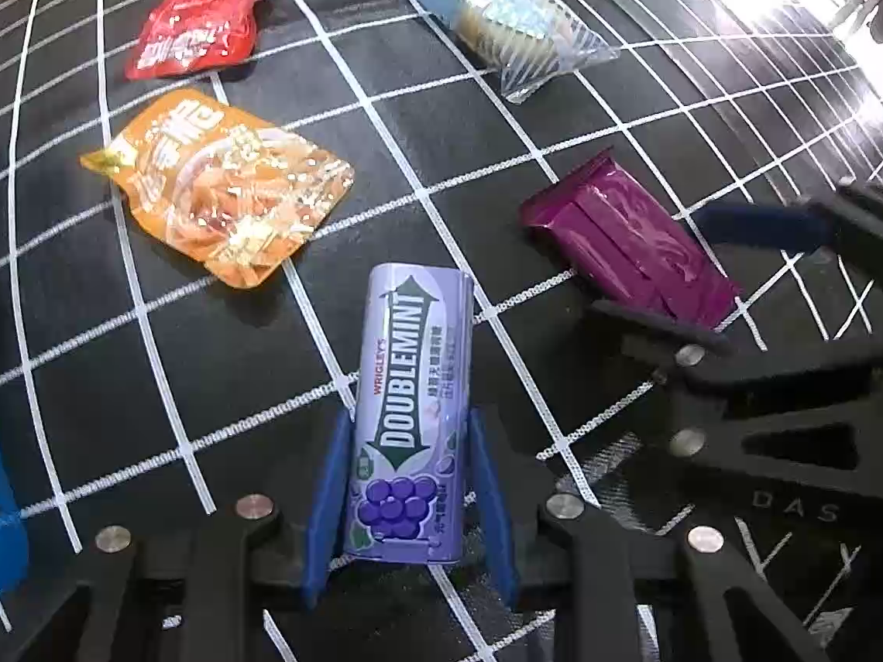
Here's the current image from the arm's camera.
Looking at the picture, would you say the red bag at (203,26) is left or right of the purple packet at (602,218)?
=> left
The purple Doublemint box at (405,488) doesn't move. Which way, right or left, does the red bag at (203,26) need to travel in the image to reach it?
=> right
Is the purple Doublemint box at (405,488) over 0.053m wide?
=> no
which way does the purple packet need to move to get to the black grid-patterned table cover at (147,389)? left or right?
=> left
Toward the black grid-patterned table cover at (147,389) in the image: is the red bag at (203,26) moved up or down?
=> down
